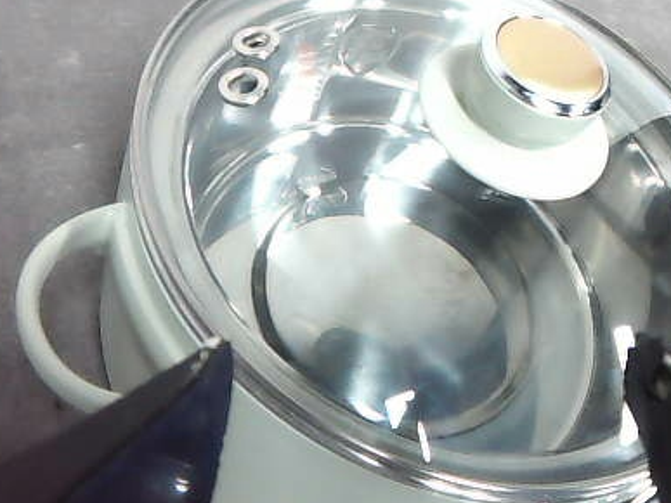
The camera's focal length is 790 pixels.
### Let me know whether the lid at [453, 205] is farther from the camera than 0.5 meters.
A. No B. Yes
A

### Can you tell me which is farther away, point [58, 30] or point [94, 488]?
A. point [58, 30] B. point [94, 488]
A

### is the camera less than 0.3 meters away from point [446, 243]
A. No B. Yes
A

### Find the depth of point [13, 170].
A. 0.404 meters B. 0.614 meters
A

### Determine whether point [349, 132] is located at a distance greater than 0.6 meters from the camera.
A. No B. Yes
A

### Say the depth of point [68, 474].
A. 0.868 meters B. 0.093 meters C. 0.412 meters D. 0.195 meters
B

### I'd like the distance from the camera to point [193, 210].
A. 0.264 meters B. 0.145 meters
A

